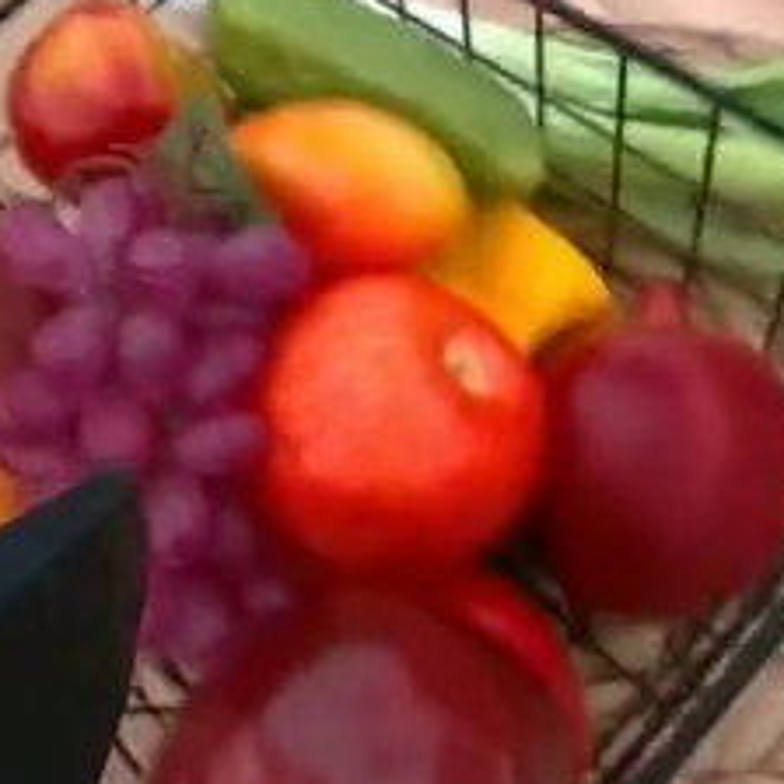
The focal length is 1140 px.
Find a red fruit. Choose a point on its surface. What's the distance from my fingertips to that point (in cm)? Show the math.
Where the fingertips would meet: pixel (518, 508), depth ≈ 10.9 cm
Red fruit: pixel (677, 495), depth ≈ 27.6 cm
Forward = object depth - fingertip depth = 27.6 - 10.9 = 16.7 cm
Right of the fingertips ≈ 5.5 cm
Down from the fingertips ≈ 2.5 cm
Straight-line distance = √(forward² + right² + down²) = √(16.7² + 5.5² + 2.5²) = 17.8 cm
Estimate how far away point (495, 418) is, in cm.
26.1
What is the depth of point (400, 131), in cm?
29.2
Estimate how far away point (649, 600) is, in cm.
28.3
